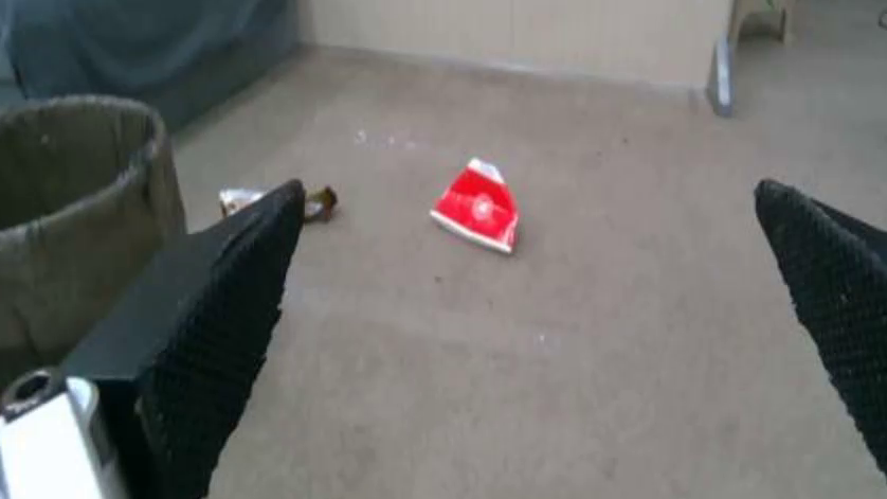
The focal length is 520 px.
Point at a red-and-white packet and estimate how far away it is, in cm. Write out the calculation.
Position in the image: (477, 209)
Edges: (448, 187), (517, 218)
Span in the image = sqrt((517 - 448)^2 + (218 - 187)^2) = 76 px
Actual span: about 13.7 cm
Distance = focal length * actual span / span in the image = 520 * 13.7 / 76 = 93.7 cm
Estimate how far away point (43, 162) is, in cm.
58.1
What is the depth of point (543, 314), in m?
0.742
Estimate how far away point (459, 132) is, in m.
1.171
